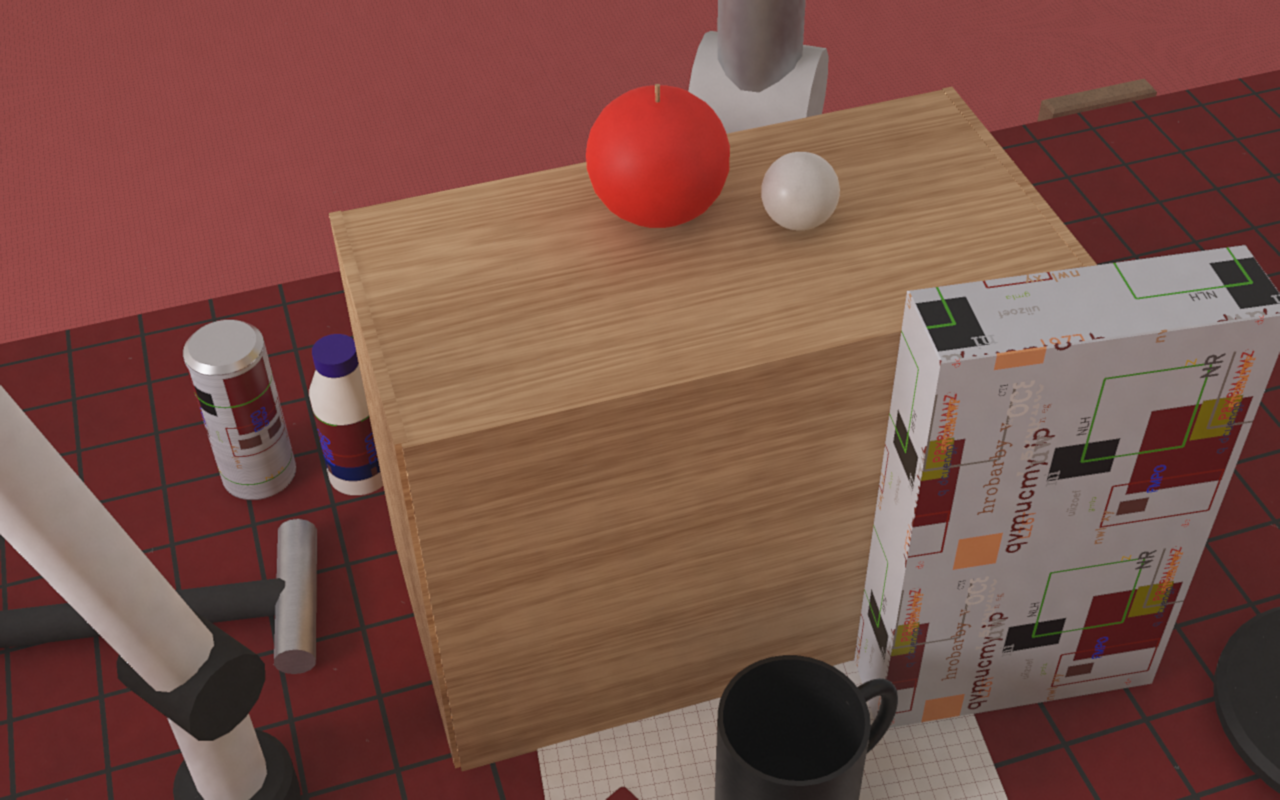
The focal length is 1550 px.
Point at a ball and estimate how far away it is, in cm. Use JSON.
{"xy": [800, 191], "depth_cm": 82.8}
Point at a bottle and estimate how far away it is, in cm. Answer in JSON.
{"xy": [343, 417], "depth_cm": 105.9}
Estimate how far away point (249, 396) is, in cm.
104.2
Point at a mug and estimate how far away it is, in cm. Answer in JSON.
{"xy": [797, 731], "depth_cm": 93.3}
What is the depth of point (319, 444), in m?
1.153
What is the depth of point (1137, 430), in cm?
80.6
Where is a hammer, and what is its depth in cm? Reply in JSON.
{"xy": [215, 605], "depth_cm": 102.1}
